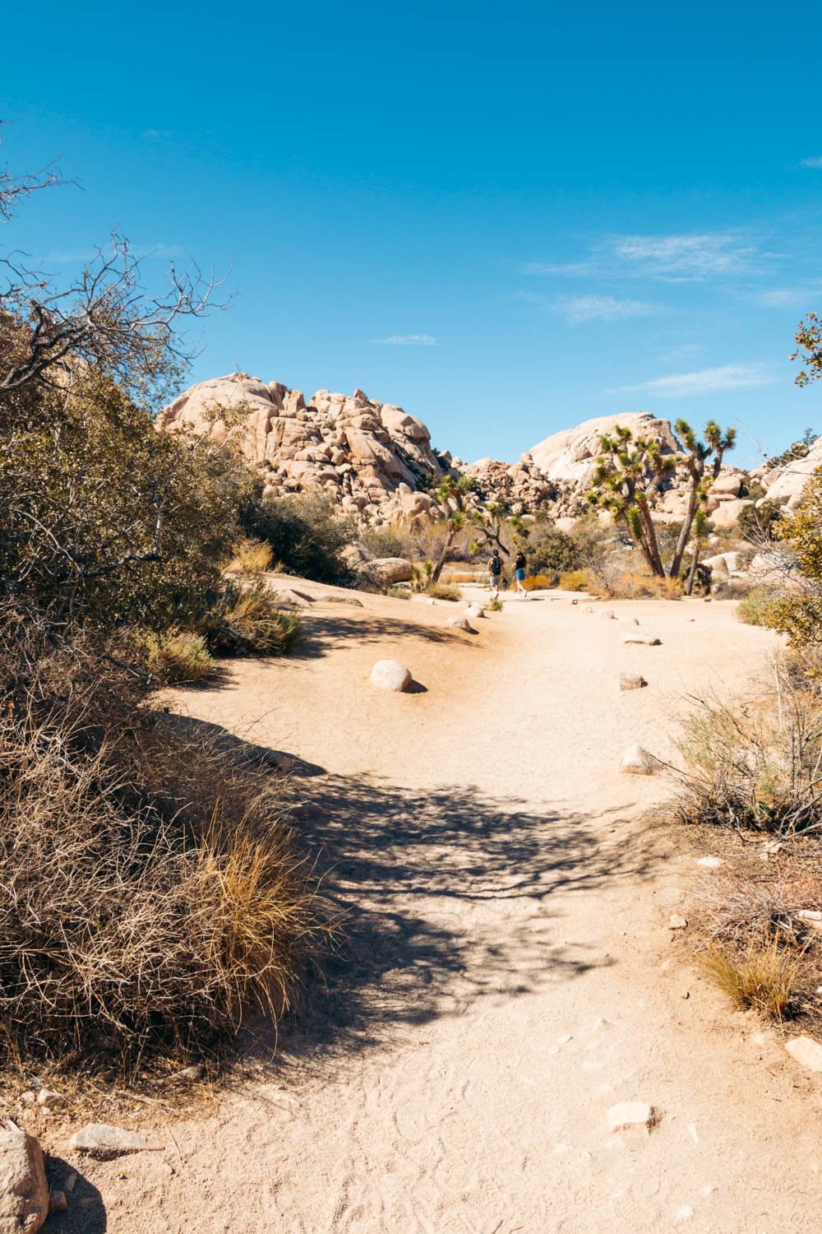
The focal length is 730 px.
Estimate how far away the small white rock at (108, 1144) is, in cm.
318.0
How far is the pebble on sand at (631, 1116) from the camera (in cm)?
359.4
